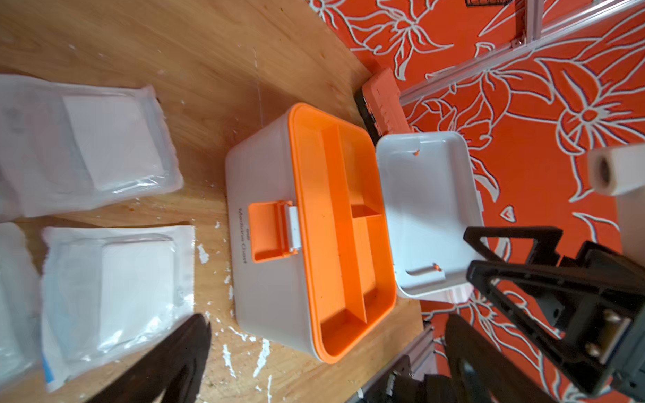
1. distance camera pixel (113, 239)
7.9 in
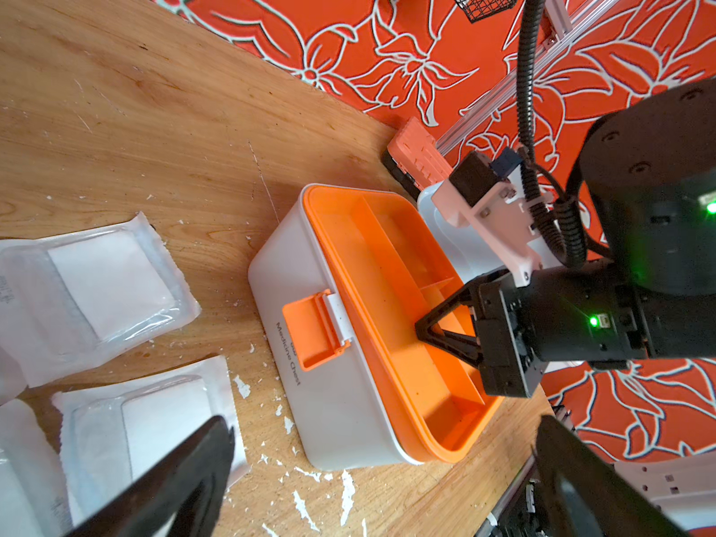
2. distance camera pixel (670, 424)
20.9 in
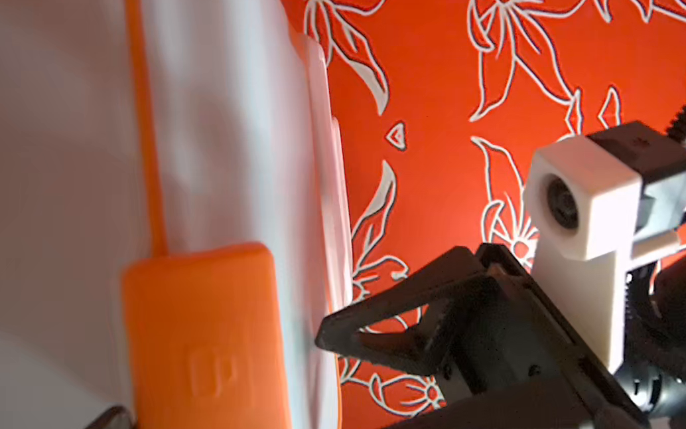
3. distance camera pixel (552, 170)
5.8 in
